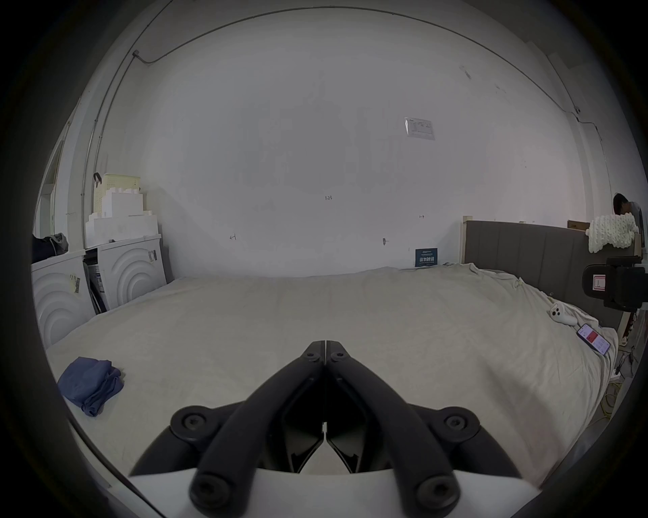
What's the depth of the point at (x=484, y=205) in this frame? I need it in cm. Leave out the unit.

110.9

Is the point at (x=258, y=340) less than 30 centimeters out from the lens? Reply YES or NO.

NO.

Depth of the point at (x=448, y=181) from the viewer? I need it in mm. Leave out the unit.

1090

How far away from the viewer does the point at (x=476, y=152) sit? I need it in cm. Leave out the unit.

102.7

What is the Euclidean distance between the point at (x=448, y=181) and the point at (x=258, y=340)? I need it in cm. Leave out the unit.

144.3

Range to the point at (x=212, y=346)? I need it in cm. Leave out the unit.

42.9

